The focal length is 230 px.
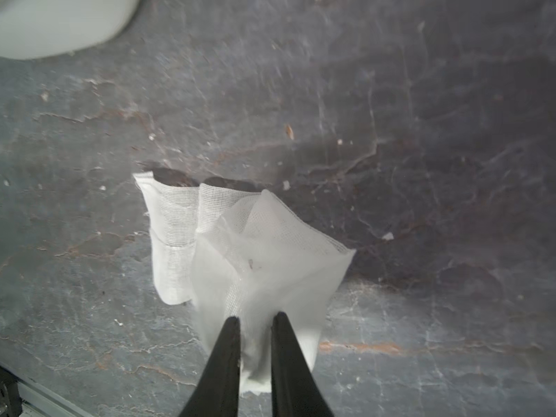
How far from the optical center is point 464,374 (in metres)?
0.12

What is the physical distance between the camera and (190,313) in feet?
0.52

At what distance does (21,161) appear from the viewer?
0.17 m

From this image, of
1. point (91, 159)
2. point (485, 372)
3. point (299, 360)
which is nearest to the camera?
point (299, 360)

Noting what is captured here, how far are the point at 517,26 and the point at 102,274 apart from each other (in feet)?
0.86

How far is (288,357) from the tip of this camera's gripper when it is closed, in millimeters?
34

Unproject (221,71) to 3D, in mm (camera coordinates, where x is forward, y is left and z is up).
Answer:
(118, 30, 67)

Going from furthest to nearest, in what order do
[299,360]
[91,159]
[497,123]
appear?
[91,159], [497,123], [299,360]

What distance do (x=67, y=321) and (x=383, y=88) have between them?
0.973ft

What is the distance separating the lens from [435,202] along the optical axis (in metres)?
0.11

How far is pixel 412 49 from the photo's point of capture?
0.10m

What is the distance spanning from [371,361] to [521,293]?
0.07m

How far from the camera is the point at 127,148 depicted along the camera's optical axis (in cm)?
14.3

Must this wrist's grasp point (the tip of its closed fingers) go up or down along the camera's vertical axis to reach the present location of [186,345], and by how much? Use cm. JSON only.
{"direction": "down", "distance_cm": 4.5}

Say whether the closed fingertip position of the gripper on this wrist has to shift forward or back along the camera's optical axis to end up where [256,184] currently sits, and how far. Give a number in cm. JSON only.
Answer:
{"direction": "forward", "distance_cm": 3.1}

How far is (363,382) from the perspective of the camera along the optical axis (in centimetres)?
13.7

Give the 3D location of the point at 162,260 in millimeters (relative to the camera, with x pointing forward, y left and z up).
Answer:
(151, 79, -33)

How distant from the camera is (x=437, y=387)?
0.420 feet

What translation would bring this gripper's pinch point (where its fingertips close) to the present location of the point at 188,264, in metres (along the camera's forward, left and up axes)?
(0.050, 0.049, 0.014)

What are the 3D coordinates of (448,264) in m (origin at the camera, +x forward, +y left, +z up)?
(0.114, -0.075, -0.023)

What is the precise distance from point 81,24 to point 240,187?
0.364 ft

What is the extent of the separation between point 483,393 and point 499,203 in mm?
85

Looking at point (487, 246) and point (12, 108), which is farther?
point (12, 108)

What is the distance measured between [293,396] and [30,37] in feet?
0.61

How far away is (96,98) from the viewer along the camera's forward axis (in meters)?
0.14

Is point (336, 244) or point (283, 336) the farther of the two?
point (336, 244)

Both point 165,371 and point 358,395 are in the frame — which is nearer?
point 358,395
